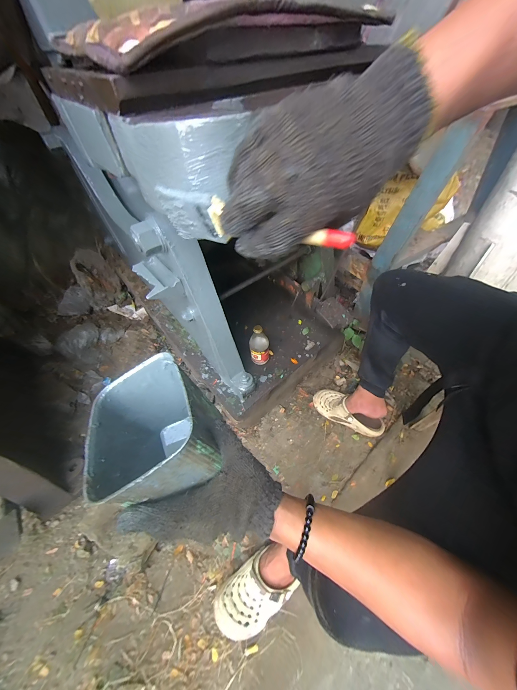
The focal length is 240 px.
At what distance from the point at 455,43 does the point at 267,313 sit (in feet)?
2.63

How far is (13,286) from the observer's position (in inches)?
51.75

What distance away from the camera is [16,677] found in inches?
24.25

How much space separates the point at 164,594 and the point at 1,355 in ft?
3.68

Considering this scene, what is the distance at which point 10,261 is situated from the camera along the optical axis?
1.34 metres

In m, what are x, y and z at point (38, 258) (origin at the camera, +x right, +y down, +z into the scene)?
(-1.374, -0.539, 1.466)

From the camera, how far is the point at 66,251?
5.309 feet

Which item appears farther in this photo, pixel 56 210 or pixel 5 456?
pixel 56 210

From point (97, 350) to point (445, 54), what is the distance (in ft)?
5.00

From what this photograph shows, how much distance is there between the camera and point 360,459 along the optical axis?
2.794 feet

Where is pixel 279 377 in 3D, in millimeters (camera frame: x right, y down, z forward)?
(74, 113, 812)

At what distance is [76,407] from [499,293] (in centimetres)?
140.3

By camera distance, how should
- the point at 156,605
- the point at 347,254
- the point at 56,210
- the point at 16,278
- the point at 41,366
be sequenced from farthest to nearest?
the point at 56,210, the point at 16,278, the point at 41,366, the point at 347,254, the point at 156,605

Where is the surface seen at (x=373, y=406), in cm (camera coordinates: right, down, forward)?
(38.7, 20.8, 79.5)

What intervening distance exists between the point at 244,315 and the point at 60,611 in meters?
1.16

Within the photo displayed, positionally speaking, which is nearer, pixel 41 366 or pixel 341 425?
pixel 341 425

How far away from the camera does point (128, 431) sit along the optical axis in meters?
0.32

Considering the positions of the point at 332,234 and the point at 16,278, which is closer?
the point at 332,234

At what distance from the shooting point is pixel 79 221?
5.239 ft

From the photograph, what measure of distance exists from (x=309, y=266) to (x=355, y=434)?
2.199ft

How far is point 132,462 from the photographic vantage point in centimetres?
30.2

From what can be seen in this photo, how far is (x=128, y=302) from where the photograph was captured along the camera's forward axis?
1.32m

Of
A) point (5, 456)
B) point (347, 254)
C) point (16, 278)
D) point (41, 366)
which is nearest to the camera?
point (5, 456)
